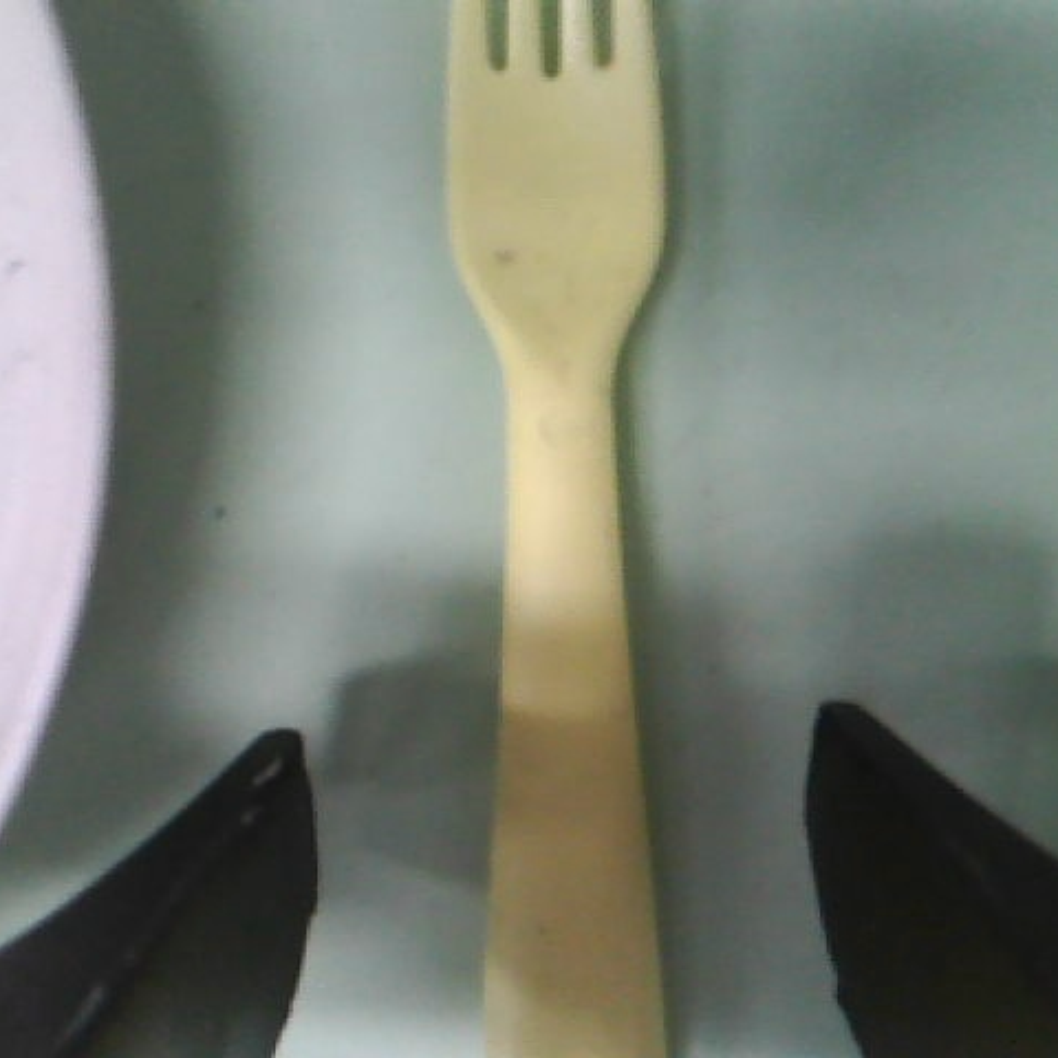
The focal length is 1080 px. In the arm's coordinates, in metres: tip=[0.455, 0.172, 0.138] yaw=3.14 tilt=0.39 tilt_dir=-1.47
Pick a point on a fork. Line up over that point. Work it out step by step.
Fork: pixel (558, 488)
Spot straight below the gripper: (581, 782)
Gap right in the picture ≈ -0.002 m
Gap up in the picture ≈ 0.034 m
Picture right, in the arm's axes = (cos(yaw), sin(yaw)) = (cos(3.14), sin(3.14)) = (-1.000, 0.002)
Picture up, in the arm's axes = (-sin(yaw), cos(yaw)) = (-0.002, -1.000)
Move = gap right * picture right + gap up * picture up = -0.002 * (-1.000, 0.002) + 0.034 * (-0.002, -1.000) = (0.002, -0.034) m
New position = tip + move = (0.455, 0.172) + (0.002, -0.034) = (0.457, 0.138) m
Distance to move = sqrt(0.002^2 + (-0.034)^2) = 0.034 m
Lined up already (within 0.02 m)? 0.034 >= 0.02, so no
